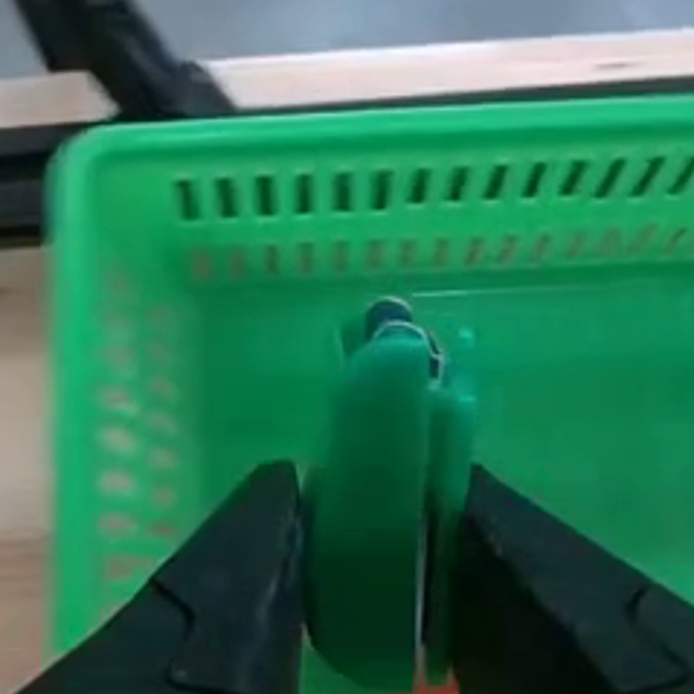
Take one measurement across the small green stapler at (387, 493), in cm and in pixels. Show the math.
Actual size: about 1.6 cm
Opposite edges: (305, 485), (464, 502)
Size in the image = sqrt((464 - 305)^2 + (502 - 485)^2) = 160 px
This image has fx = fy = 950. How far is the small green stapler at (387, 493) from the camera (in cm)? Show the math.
Depth = focal length * actual size / size in the image = 950 * 1.6 / 160 = 9.5 cm
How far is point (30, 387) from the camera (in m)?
0.201
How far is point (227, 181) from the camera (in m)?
0.168
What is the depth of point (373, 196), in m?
0.173
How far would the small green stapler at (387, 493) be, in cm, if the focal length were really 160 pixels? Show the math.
Depth = focal length * actual size / size in the image = 160 * 1.6 / 160 = 1.6 cm
